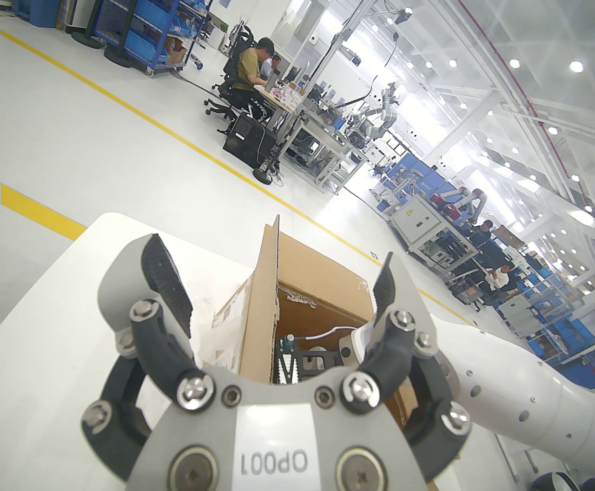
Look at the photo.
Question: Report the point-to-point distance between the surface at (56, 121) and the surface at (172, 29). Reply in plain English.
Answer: It's about 1.97 m.

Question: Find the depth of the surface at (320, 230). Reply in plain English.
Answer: Roughly 2.69 m from the viewpoint.

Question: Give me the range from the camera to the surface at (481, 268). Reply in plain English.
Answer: Estimated at 4.23 m.

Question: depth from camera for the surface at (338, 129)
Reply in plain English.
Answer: Close to 4.04 m.

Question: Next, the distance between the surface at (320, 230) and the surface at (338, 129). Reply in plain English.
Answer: I get 2.42 m.

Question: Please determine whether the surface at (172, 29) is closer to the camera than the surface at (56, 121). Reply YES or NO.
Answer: NO

